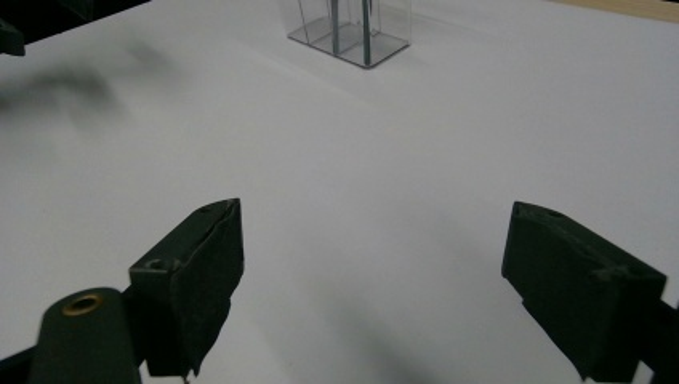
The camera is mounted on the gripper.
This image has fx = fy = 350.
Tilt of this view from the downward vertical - 43°
